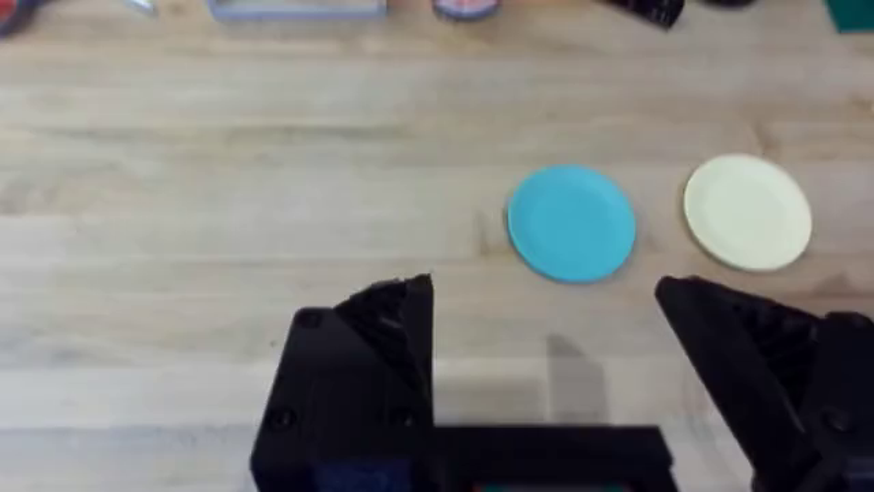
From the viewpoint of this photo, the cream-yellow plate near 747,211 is 45.8 cm away.
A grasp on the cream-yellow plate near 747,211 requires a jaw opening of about 11.7 cm.
